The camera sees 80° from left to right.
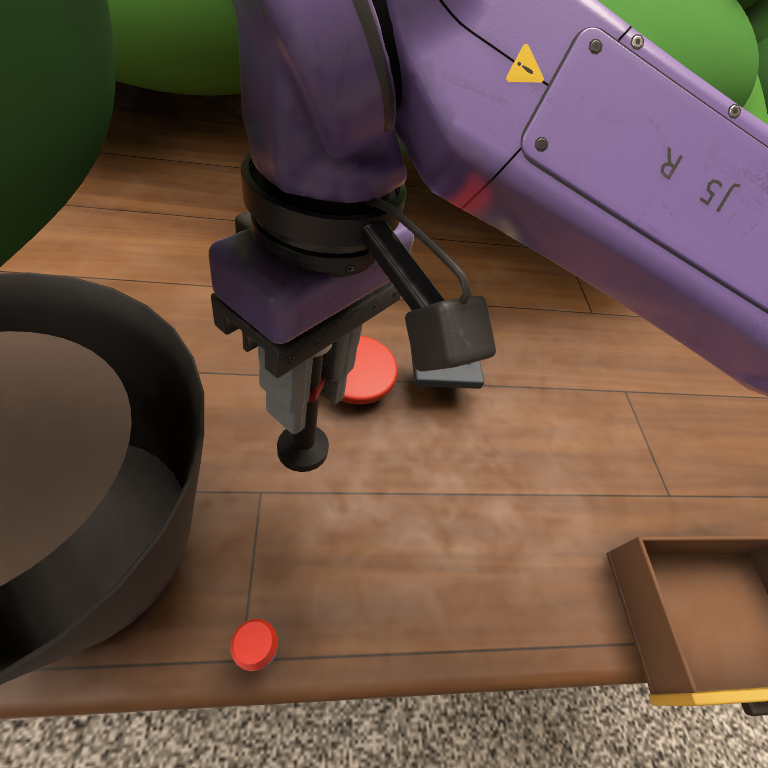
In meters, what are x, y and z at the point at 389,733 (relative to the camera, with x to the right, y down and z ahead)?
(0.013, 0.801, 1.038)

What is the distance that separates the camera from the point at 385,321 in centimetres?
59.7

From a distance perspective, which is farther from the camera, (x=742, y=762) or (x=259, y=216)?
(x=742, y=762)

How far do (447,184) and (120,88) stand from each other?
3.183ft

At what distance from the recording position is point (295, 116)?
146 mm

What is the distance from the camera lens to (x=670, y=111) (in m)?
0.14

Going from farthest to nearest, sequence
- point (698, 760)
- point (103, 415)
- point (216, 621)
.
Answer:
point (698, 760) → point (216, 621) → point (103, 415)

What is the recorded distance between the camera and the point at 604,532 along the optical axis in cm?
47.0

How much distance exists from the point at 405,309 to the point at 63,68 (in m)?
0.50

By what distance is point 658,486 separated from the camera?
511mm

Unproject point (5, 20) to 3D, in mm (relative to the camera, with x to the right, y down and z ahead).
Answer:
(-87, -84, 105)

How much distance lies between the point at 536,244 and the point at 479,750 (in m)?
1.26

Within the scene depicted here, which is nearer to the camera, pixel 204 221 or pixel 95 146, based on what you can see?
pixel 95 146

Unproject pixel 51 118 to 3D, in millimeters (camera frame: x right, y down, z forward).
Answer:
(-95, -76, 130)

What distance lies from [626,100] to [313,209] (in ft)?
0.36

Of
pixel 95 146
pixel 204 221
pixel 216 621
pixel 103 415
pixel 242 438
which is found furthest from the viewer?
pixel 204 221

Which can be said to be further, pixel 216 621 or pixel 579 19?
pixel 216 621

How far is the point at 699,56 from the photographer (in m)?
0.46

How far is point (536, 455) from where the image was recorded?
0.51 m

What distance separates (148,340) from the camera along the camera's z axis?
345 millimetres

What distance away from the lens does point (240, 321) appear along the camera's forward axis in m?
0.21

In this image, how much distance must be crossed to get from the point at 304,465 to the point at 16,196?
0.24m

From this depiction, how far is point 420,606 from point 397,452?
0.15 m
